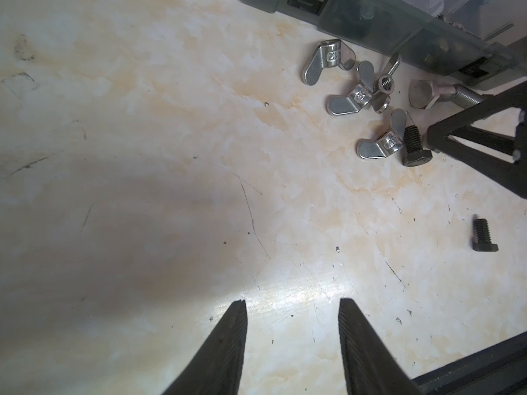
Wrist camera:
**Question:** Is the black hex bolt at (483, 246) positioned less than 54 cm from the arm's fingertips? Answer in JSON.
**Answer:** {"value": true}

